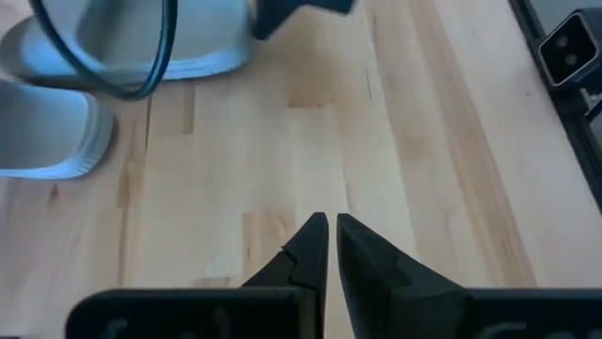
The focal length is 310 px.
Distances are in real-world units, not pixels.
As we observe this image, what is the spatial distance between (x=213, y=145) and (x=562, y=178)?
29.0 cm

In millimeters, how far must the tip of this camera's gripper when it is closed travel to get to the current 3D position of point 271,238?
141

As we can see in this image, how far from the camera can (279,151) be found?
266mm

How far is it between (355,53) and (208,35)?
13.8cm

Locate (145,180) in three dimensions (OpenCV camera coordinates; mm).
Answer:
(-140, 7, 267)

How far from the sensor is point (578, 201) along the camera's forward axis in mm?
233

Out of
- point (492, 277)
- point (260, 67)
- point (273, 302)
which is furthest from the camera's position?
point (260, 67)

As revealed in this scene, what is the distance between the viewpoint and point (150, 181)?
0.267 m

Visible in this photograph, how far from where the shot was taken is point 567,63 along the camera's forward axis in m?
0.240

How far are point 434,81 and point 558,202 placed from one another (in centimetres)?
14.0

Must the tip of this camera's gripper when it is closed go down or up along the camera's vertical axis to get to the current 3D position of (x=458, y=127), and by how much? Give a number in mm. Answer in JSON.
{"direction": "up", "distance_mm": 58}

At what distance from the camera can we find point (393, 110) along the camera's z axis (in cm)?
27.1

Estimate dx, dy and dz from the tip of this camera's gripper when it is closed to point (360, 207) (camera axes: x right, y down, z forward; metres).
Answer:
(0.035, 0.009, 0.135)

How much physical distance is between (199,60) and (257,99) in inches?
2.35

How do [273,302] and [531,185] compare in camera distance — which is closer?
[273,302]

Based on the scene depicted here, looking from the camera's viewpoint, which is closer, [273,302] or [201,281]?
[273,302]

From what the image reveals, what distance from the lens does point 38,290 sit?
0.793 ft

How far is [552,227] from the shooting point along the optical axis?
0.748 ft

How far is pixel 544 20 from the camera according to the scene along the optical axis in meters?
0.289

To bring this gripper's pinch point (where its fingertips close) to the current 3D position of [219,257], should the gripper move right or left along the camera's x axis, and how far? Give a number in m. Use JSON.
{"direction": "left", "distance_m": 0.076}

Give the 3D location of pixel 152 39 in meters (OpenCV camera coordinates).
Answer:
(-0.146, -0.129, 0.293)

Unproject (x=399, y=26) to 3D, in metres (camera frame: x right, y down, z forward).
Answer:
(0.095, -0.145, 0.302)

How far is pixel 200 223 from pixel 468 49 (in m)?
0.291

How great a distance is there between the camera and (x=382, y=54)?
11.52 inches

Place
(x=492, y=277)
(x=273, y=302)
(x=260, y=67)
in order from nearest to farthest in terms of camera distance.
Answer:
(x=273, y=302) < (x=492, y=277) < (x=260, y=67)

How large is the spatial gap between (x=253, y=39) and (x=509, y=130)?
0.783ft

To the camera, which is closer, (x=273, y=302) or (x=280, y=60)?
(x=273, y=302)
